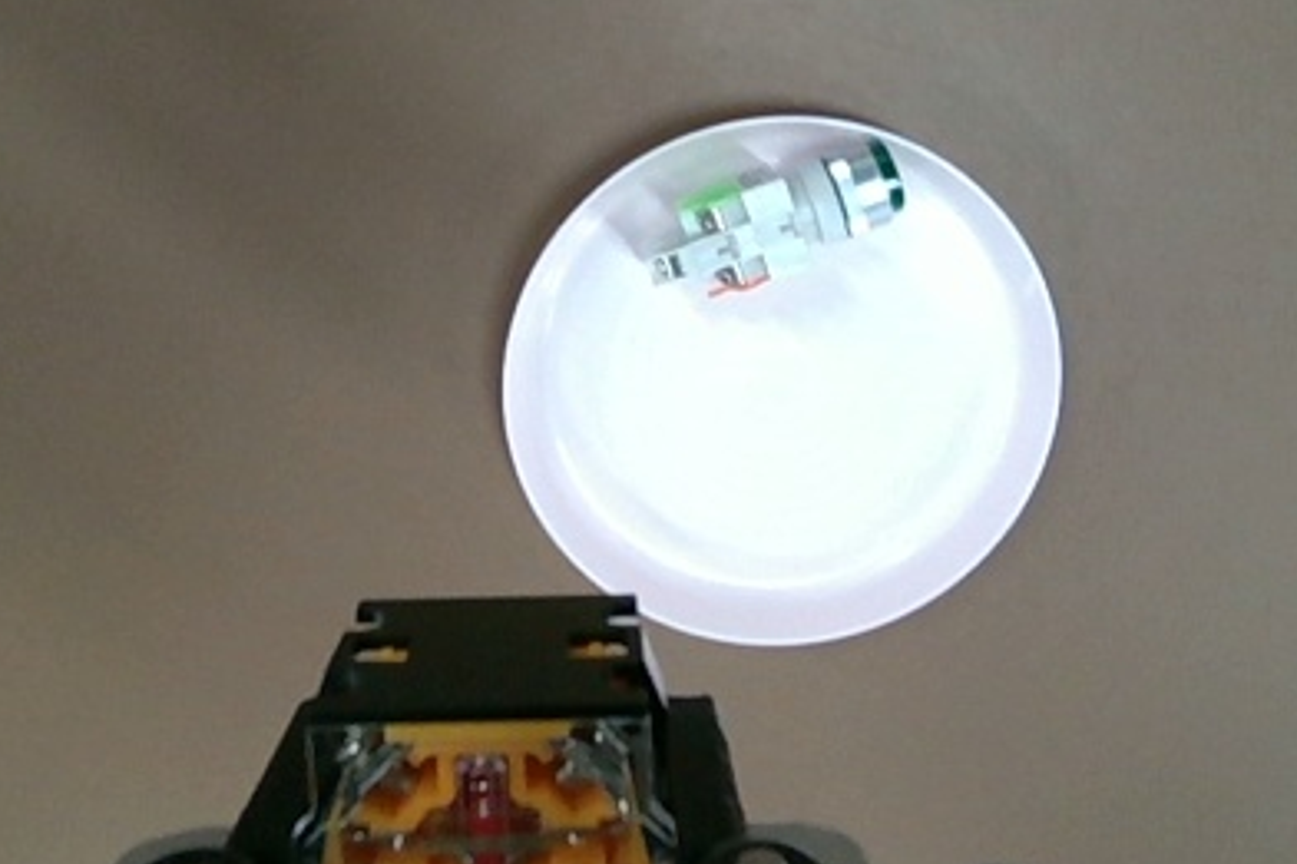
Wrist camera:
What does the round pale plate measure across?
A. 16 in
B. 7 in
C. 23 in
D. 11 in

B.

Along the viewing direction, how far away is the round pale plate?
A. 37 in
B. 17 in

B.

